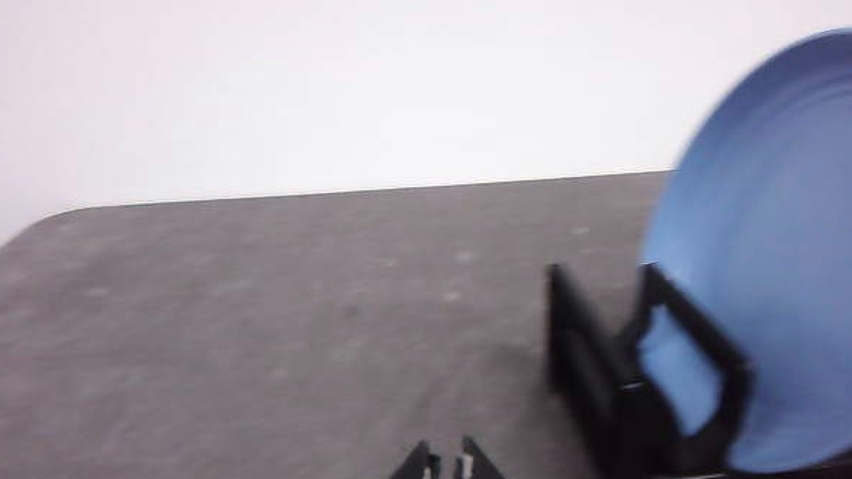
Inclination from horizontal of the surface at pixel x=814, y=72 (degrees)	67
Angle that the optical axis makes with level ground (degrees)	23
